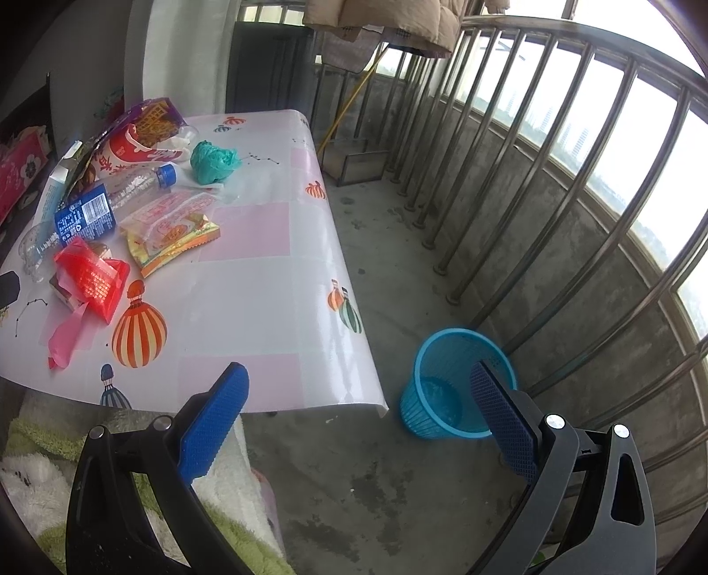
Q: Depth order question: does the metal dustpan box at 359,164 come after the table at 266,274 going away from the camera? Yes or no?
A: Yes.
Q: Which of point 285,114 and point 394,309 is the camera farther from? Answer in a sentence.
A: Point 394,309, it's more distant.
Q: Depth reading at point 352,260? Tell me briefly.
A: Somewhere near 96.7 cm.
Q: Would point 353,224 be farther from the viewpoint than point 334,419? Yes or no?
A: Yes.
